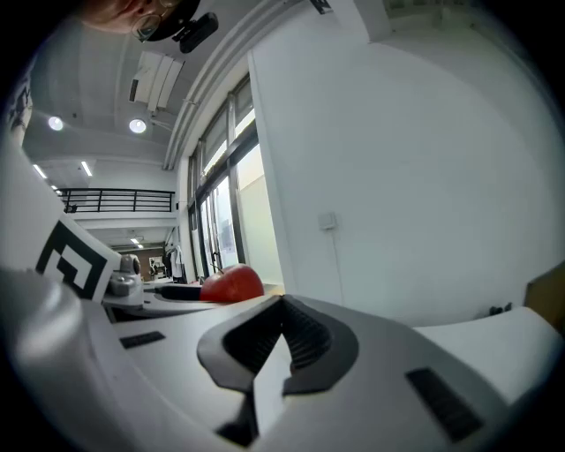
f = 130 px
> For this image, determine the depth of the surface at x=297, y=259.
Looks like 79.9 cm.
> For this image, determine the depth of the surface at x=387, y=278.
Looks like 48.3 cm.
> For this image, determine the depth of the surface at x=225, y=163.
Looks like 183.9 cm.
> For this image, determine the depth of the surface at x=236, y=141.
Looks like 162.1 cm.
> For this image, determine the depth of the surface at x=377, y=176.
Looks like 50.7 cm.
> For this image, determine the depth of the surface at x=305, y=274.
Looks like 76.3 cm.
